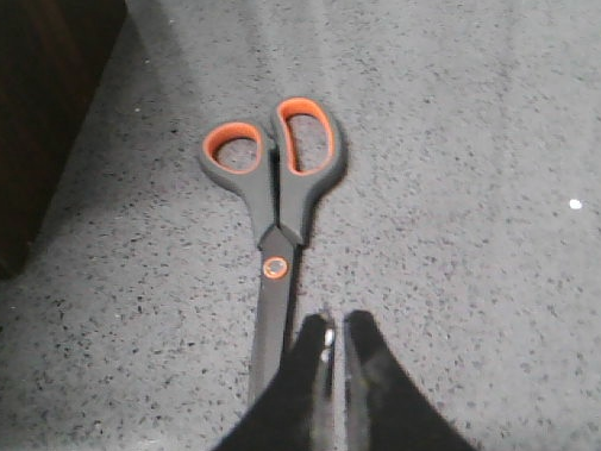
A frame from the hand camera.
Question: Please compute the straight-line distance between the surface at (x=586, y=276) and the surface at (x=381, y=141). Report lengths in cm. A rough figure will do. Answer in JSON.
Answer: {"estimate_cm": 12}

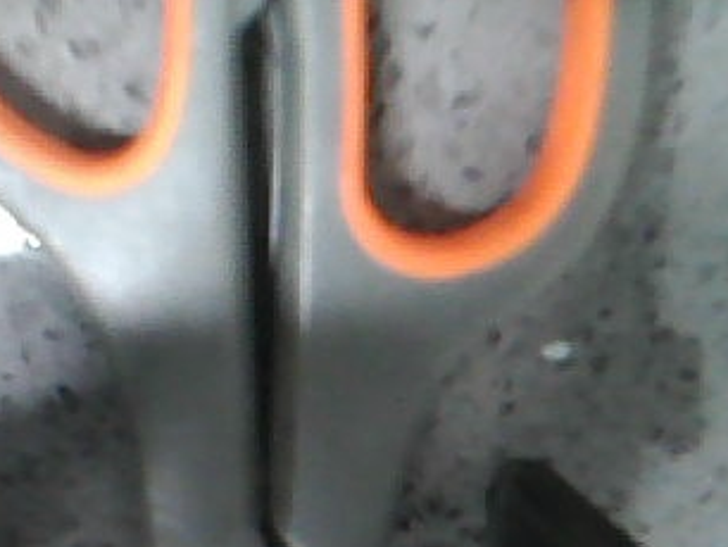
Question: Please compute the straight-line distance between the surface at (x=541, y=503) and the surface at (x=158, y=82). Report lengths in cm. A rough figure will do. Answer in JSON.
Answer: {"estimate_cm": 5}

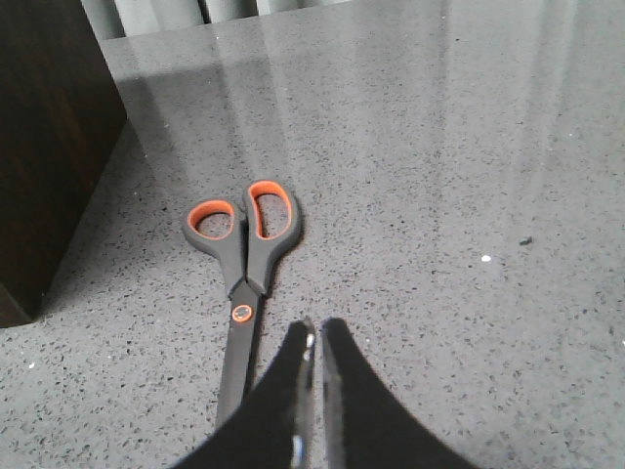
Question: Please compute the straight-line distance between the surface at (x=98, y=88) and the surface at (x=122, y=331). Report lengths in cm. A rough figure will do. Answer in JSON.
Answer: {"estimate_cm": 23}

